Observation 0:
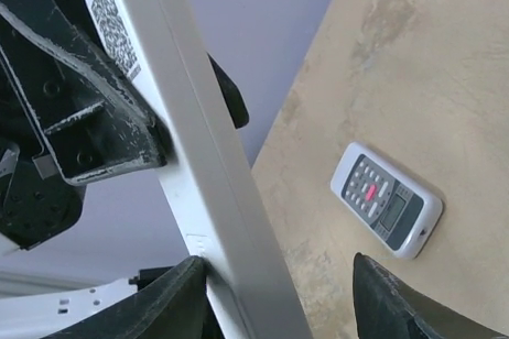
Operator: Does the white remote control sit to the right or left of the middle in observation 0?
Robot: right
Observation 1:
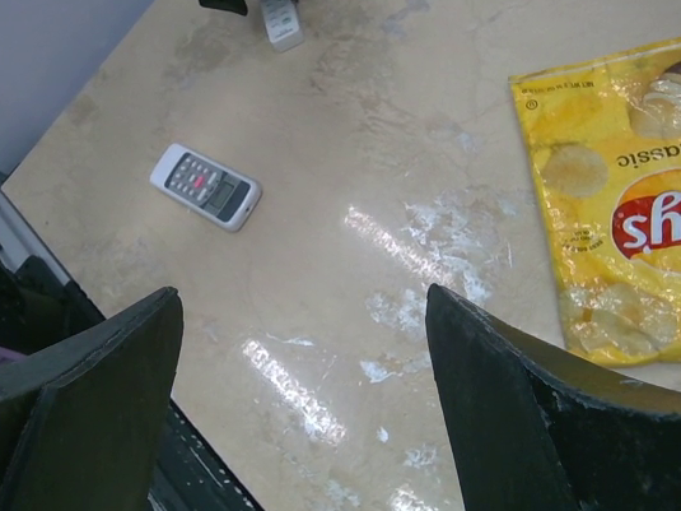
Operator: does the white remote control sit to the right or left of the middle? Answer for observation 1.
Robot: left
